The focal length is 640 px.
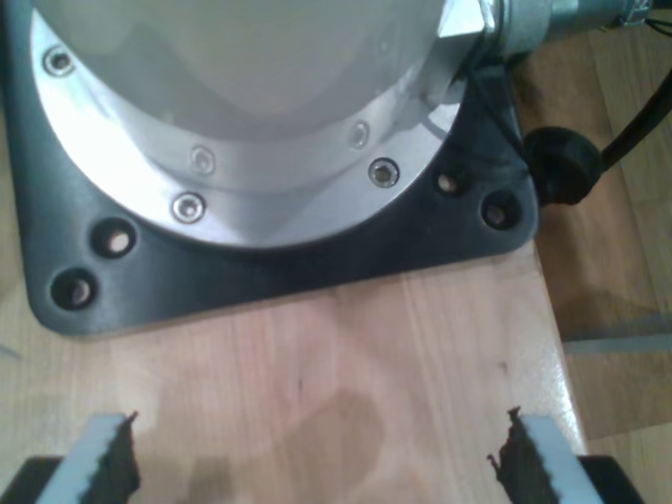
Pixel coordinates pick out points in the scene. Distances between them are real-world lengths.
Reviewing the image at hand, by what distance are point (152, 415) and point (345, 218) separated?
7.5 centimetres

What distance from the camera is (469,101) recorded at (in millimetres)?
192

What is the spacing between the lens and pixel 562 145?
18.9 cm

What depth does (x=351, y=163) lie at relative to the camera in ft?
0.568

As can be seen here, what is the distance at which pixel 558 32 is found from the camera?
165 millimetres

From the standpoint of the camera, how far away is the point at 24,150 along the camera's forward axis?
0.586ft

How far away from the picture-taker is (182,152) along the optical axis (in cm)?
15.4

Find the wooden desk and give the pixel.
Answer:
[347,358]

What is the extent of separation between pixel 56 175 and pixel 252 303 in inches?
2.53

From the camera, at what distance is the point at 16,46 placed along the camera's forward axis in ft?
0.605

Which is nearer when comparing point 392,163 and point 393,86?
point 393,86

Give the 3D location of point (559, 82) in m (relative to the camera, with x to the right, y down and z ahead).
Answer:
(0.339, -0.267, 0.987)

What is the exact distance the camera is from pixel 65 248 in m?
0.176

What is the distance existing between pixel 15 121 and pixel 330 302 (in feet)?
0.333

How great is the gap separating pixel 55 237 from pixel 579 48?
0.987 m

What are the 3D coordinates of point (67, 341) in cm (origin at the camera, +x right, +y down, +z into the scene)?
(-7.4, 2.3, 17.7)

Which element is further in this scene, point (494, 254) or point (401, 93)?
point (494, 254)

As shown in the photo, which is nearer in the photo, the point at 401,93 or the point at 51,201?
the point at 401,93
